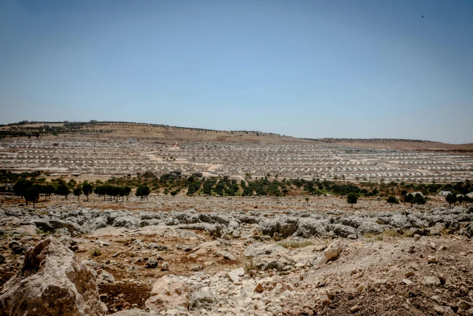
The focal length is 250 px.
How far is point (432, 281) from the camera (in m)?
5.070
